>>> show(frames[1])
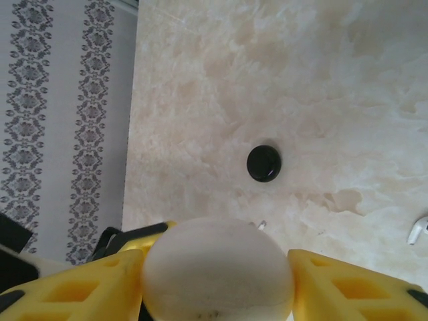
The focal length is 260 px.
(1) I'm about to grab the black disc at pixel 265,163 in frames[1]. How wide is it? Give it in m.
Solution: 0.046
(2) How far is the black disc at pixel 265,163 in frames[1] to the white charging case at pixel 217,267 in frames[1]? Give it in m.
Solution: 0.270
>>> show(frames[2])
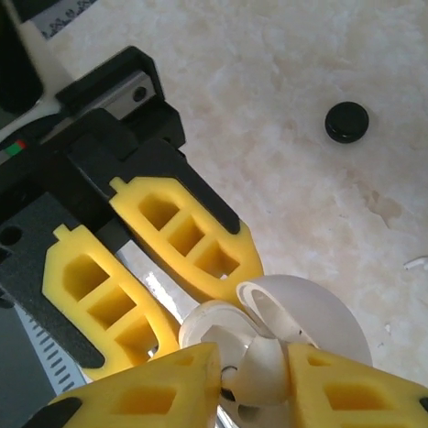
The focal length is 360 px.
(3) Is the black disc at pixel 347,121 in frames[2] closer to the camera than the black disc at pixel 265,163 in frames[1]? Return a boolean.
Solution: false
